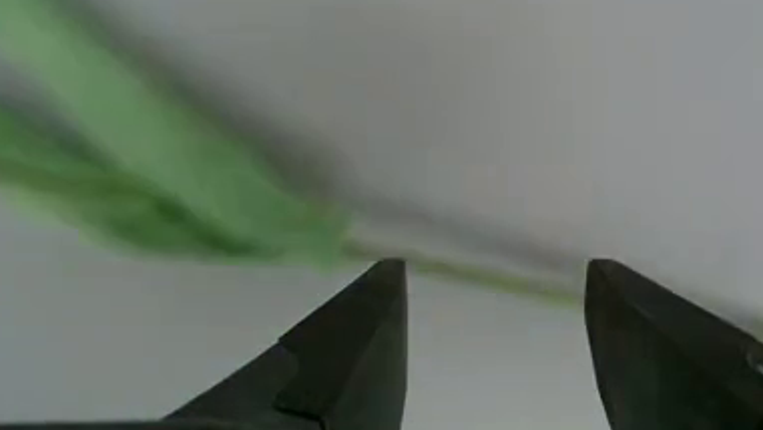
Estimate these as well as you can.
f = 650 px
**Which way, and how far, should the hand shift sideways to be centered on the leaves located at <133, 141>? Round it. Use a full sentence.**
To be in line with the leaves located at <133, 141>, the fingertips should slide 7 cm to the left.

**pointing line of jaws within 3.8 cm of the stem located at <480, 278>**
yes

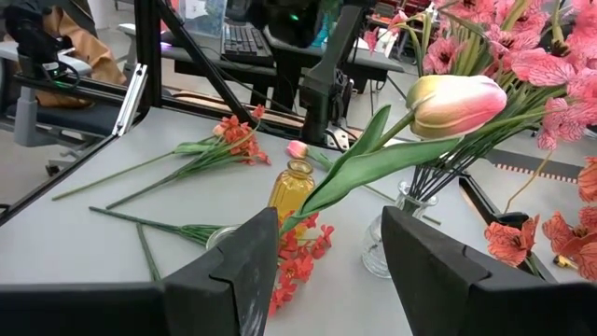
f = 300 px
**Which way, and how far, should the hand shift sideways to be centered on the pale pink tulip? Round it. Use a full sentence.**
To be in line with the pale pink tulip, the fingertips should slide 6 cm to the right.

